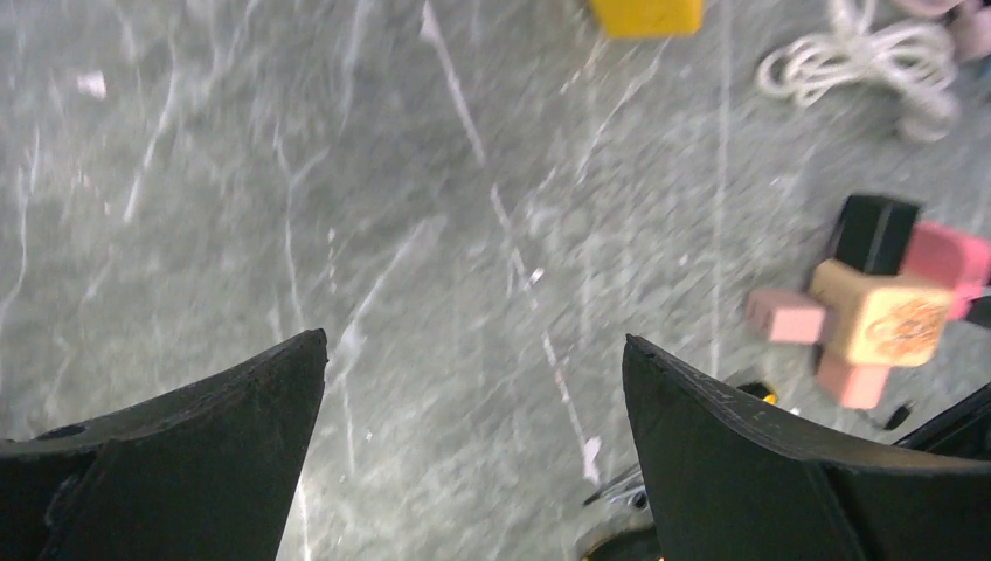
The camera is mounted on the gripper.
Operator: To find the yellow socket cube at pixel (x=893, y=309) in a copy of this photo flipped top-to-bottom, should you look on the left or right?
[1] left [2] right
Robot: [2]
Operator: To push the yellow socket cube at pixel (x=893, y=309) off the nearer of the photo's left and right edges, which side of it do I poke, left or right?
[1] left [2] right
Robot: [1]
Operator: If every pixel's y were replaced by height minus y, which side would the pink socket block at pixel (x=851, y=382) land on, right or left?
[1] right [2] left
Robot: [1]
